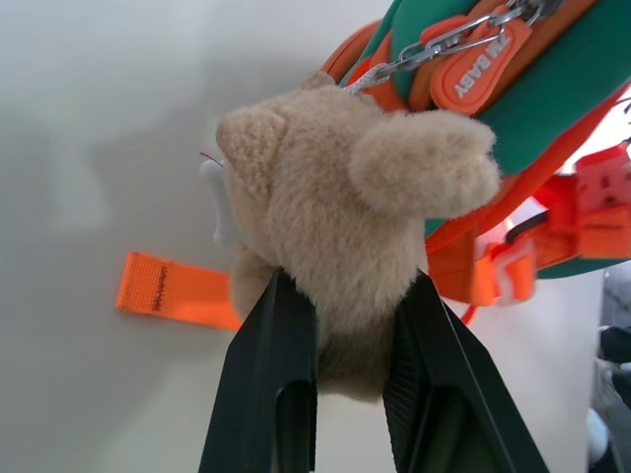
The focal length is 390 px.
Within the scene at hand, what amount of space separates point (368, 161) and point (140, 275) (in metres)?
0.141

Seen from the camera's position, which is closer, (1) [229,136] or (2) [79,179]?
(1) [229,136]

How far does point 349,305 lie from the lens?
7.0 centimetres

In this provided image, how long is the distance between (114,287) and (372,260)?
0.141m

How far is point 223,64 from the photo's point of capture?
23.7 centimetres

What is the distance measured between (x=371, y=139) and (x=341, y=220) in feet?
0.048

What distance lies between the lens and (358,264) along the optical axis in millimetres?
69

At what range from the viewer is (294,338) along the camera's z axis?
0.062 m

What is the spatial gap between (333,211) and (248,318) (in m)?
0.024

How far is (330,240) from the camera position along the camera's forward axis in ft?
0.225

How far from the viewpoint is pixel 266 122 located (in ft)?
0.241

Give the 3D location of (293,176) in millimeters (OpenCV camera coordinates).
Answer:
(-4, -11, 71)

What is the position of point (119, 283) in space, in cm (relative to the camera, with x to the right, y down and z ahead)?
(-8.6, 2.0, 17.0)

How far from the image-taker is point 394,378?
2.78 inches

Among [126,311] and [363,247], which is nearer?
[363,247]

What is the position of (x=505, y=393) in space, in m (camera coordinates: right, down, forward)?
(0.030, 0.024, 0.060)

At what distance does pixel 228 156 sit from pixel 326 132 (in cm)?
1.9

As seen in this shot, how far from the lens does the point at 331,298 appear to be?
0.070 meters

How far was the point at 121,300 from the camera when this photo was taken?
0.165 m

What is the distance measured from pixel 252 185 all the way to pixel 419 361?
0.043 m
